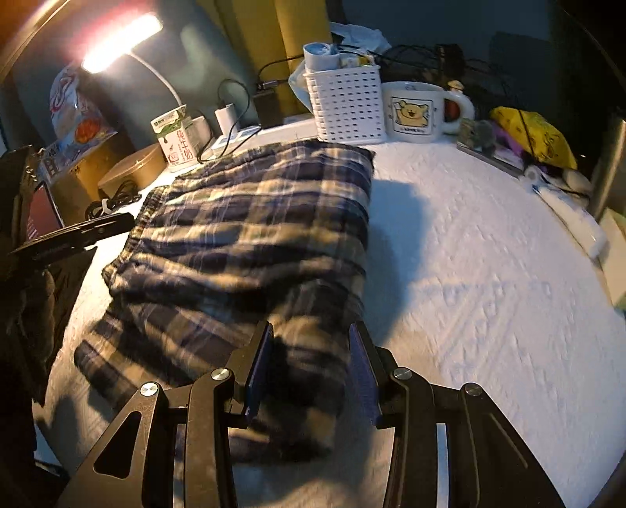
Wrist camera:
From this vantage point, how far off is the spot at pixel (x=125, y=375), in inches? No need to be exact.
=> 5 in
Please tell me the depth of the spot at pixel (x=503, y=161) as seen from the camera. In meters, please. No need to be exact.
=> 0.21 m
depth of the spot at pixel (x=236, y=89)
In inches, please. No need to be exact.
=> 12 in
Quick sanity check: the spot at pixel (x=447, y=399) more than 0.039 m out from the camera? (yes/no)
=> yes
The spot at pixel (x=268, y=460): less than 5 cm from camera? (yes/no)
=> no
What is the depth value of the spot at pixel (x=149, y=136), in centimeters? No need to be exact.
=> 39 cm
